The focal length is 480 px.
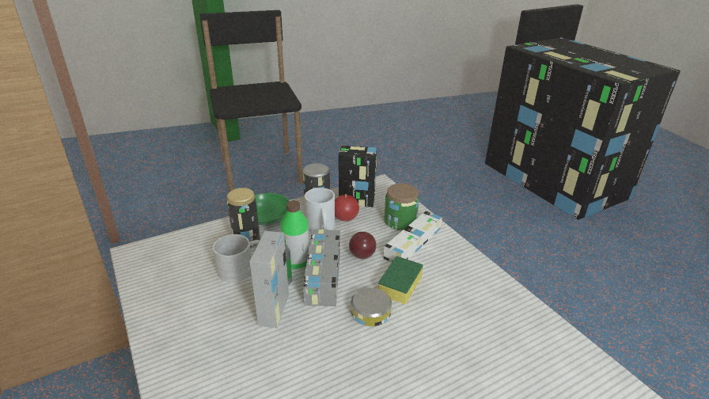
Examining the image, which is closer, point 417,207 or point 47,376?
point 417,207

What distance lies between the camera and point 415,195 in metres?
1.22

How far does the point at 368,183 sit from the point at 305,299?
1.376ft

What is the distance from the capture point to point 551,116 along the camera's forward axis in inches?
94.50

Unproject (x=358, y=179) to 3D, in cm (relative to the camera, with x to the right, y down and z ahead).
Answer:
(1.0, -5.5, 131.0)

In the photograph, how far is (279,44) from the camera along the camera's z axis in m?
2.63

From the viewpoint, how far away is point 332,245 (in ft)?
3.60

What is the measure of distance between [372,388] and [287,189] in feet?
6.11

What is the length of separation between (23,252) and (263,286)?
898mm

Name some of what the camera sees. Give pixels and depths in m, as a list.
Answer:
- mug (233,264): 1.055 m
- bowl (271,207): 1.334 m
- ball (362,245): 1.119 m
- jar (401,206): 1.215 m

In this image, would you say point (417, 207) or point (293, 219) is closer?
point (293, 219)

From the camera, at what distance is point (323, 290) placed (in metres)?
1.00

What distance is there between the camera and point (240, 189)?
3.782ft

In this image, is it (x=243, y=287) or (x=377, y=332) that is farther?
(x=243, y=287)

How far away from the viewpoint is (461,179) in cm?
275.5

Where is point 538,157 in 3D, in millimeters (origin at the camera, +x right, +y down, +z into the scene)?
(980, -221, 2538)

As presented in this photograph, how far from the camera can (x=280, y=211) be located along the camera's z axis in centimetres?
131.6

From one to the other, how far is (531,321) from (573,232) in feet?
4.95
